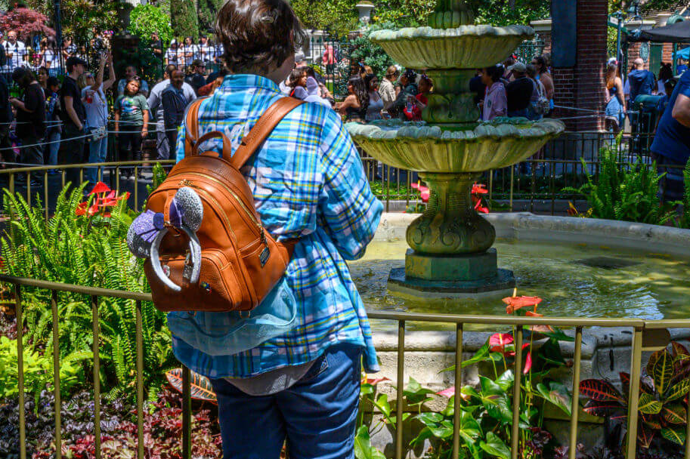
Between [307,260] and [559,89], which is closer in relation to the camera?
[307,260]

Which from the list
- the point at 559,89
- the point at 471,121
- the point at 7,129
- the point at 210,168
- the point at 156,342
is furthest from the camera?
the point at 559,89

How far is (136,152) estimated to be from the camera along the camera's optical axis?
56.9ft

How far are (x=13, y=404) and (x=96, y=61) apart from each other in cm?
2282

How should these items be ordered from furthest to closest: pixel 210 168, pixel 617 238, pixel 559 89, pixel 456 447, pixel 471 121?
pixel 559 89 > pixel 617 238 > pixel 471 121 > pixel 456 447 > pixel 210 168

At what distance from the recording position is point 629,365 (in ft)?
17.0

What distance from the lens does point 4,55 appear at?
24.0 metres

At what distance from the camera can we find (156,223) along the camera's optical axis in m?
2.99

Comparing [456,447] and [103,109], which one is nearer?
[456,447]

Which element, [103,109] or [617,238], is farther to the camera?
[103,109]

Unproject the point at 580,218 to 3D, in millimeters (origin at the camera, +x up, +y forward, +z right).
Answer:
(93, 9083, 2014)

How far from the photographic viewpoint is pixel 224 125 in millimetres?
3197

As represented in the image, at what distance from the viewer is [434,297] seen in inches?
269

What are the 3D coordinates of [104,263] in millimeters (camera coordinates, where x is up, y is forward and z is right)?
(-202, 6343, -1442)

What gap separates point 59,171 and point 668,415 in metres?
13.2

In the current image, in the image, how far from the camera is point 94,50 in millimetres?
28370

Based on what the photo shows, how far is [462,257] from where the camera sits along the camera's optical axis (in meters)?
6.89

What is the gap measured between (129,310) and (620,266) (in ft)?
12.8

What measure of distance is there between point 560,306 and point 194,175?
162 inches

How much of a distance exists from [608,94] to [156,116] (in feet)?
33.4

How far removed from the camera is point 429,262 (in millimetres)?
6944

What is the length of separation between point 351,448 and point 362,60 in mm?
26072

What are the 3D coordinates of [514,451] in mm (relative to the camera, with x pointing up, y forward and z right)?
(-793, 3753, 603)
